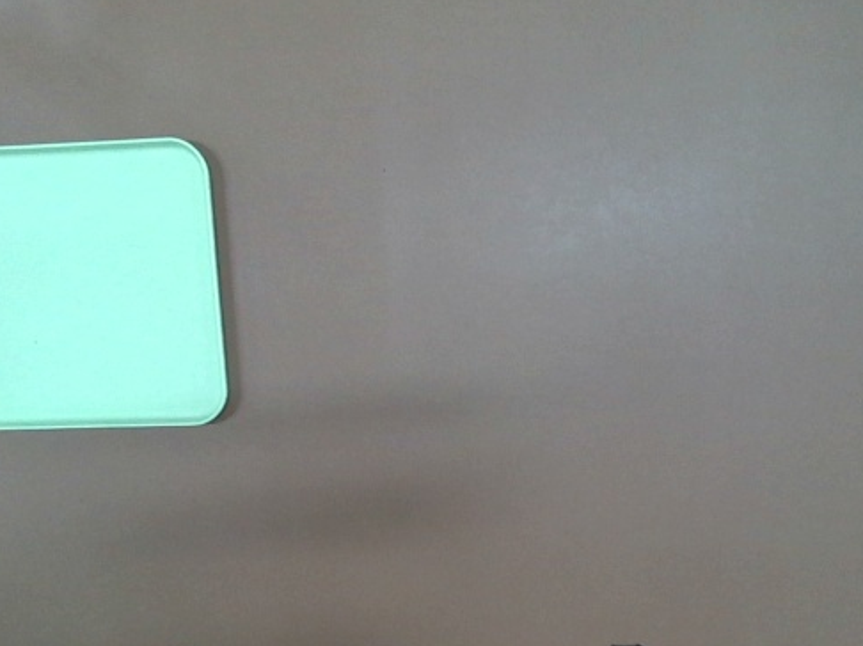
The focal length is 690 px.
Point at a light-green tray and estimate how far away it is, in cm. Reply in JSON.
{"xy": [52, 297], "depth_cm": 65.4}
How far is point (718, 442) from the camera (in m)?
0.643
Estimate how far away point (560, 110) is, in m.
0.606
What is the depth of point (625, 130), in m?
0.605
